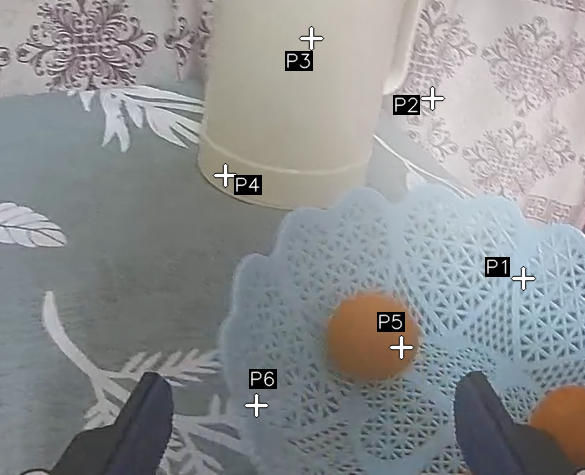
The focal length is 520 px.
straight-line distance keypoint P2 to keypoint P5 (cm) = 43
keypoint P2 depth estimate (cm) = 57
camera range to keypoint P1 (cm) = 26
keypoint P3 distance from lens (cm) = 28
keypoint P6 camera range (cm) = 16
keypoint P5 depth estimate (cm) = 21
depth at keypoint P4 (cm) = 34
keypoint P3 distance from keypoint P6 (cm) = 21
